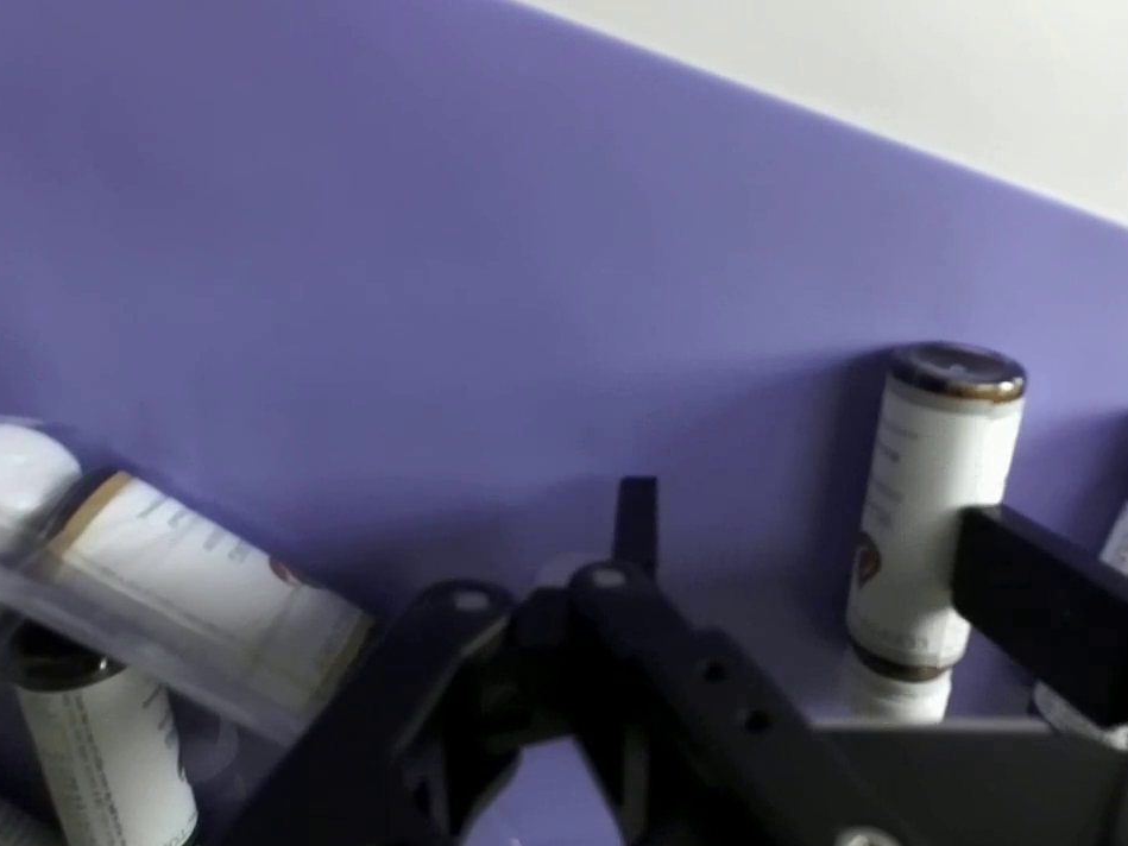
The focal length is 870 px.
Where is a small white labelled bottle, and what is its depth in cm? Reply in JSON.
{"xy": [955, 387], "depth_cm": 15.2}
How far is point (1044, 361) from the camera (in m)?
0.170
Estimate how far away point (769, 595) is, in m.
0.189
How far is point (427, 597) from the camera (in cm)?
11.7
